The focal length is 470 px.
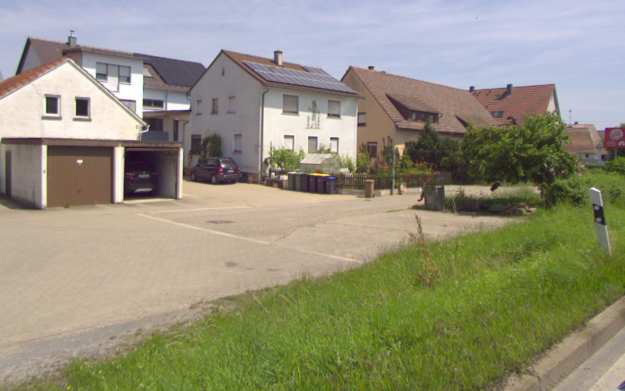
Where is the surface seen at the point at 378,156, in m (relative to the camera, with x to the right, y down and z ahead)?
(6.06, -3.54, 44.64)

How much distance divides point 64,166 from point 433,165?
2568 cm

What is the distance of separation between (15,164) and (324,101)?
22.8m

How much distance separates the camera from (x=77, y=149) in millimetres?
16813

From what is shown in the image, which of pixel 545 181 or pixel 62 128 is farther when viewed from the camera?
pixel 62 128

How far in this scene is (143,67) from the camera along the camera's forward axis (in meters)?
39.7

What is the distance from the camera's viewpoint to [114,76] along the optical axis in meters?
35.0

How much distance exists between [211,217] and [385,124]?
30778mm

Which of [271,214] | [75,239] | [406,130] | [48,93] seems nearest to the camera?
[75,239]

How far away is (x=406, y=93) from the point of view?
4909 centimetres

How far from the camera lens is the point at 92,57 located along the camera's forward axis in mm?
33406

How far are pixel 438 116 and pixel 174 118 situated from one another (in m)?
26.6

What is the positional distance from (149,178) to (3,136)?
7.13 meters

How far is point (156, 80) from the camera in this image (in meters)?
38.6

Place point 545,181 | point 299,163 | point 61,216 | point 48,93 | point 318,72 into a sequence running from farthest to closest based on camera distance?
1. point 318,72
2. point 299,163
3. point 48,93
4. point 545,181
5. point 61,216

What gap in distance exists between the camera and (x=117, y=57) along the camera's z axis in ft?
114

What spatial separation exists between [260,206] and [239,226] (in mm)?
5851

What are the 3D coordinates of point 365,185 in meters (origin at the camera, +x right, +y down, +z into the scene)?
(2.90, -0.56, 27.03)

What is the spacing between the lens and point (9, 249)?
9.13m

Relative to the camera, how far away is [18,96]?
20.0 m

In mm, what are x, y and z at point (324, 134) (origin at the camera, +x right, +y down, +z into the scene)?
(850, -4517, 36028)

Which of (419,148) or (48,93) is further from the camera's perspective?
(419,148)

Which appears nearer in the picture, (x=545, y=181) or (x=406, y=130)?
(x=545, y=181)
